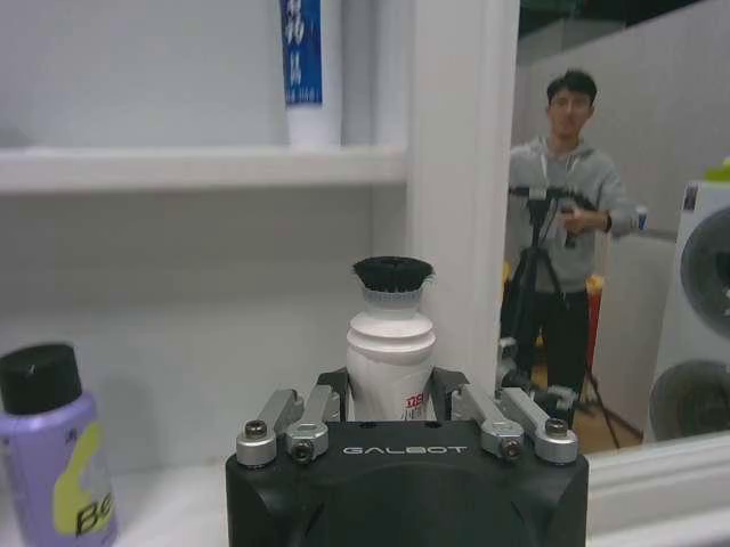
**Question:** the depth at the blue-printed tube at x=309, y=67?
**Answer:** 24.9 cm

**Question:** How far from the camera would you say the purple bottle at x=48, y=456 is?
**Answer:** 21.7 cm

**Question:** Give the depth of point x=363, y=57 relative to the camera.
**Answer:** 28.5 cm

